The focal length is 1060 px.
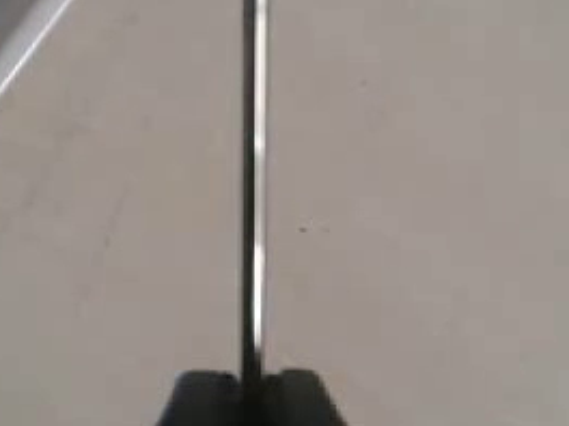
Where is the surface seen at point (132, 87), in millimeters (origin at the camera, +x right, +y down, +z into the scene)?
(-37, -31, 258)

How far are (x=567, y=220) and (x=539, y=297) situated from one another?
0.021m

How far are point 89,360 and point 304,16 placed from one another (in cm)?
10.0

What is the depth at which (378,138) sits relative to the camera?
10.37 inches

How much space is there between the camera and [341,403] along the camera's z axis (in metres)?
0.265

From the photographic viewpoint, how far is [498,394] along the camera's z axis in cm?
26.8

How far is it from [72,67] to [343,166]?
2.80 inches

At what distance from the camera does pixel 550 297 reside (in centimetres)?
26.9

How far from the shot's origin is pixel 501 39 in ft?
0.871

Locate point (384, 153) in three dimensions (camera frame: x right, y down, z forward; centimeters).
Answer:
(2.5, -1.5, 26.4)

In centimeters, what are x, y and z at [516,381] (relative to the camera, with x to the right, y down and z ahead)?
(5.7, 4.2, 26.9)

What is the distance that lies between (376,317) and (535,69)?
0.241ft

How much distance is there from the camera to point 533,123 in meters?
0.267

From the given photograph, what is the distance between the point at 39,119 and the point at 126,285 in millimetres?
46

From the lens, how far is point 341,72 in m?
0.262

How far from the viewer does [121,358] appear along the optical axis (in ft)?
0.852

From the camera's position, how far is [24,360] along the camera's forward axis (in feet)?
0.846

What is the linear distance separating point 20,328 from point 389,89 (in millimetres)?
108
